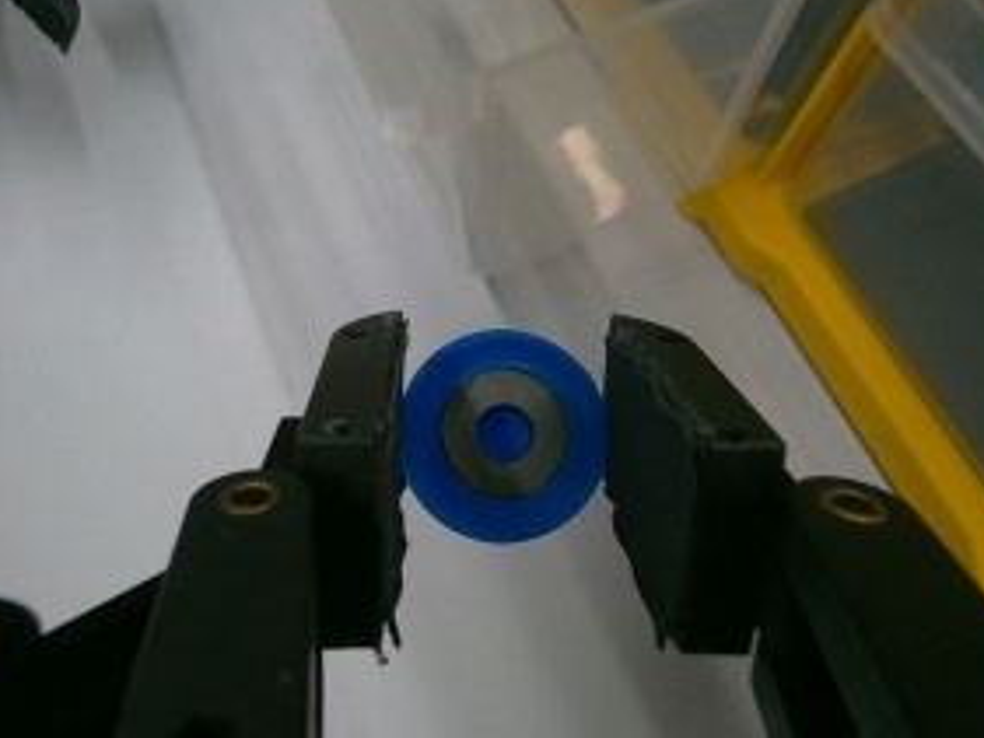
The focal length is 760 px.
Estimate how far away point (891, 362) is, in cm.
18.6
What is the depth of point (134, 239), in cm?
23.1
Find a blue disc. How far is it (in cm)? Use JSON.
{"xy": [506, 414], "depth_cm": 8.6}
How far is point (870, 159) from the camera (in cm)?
17.5
